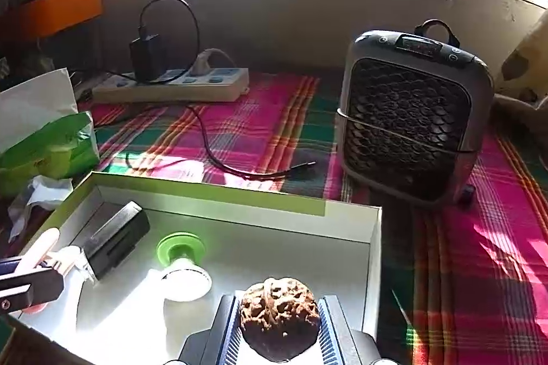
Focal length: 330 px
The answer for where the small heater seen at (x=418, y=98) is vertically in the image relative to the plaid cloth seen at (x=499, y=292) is up.
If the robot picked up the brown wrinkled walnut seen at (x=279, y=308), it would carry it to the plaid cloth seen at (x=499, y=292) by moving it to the right in the frame.
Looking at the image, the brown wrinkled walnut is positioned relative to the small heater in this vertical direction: down.
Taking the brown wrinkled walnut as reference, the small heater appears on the right side in the photo.
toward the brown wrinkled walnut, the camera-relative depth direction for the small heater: closer
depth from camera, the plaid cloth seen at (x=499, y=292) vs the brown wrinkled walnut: farther
